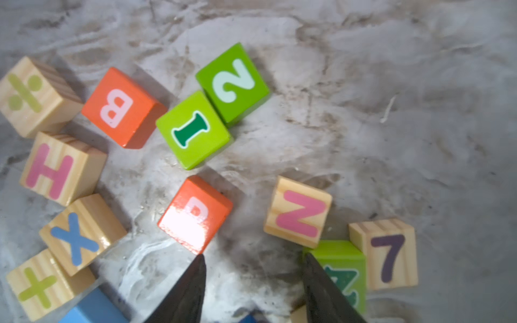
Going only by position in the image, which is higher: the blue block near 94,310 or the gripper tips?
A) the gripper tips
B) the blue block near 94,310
A

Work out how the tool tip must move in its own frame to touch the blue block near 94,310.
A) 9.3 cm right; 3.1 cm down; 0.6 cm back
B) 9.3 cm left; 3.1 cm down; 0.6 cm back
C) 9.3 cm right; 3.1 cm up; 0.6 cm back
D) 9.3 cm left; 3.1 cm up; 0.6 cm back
B

